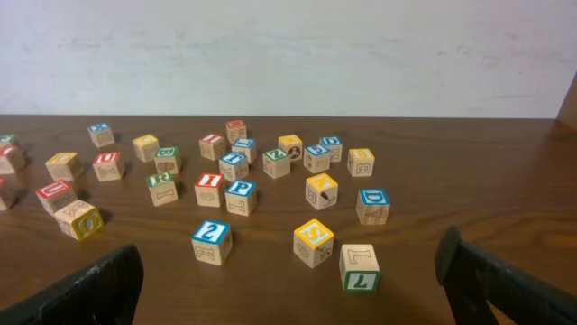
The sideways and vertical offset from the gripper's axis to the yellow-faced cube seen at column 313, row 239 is 2.5 cm right and 11.2 cm down.
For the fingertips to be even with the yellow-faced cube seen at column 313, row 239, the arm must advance 15.0 cm.
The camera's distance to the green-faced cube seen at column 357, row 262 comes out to 25.8 cm.
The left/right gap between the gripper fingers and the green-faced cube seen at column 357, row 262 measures 6.2 cm right.
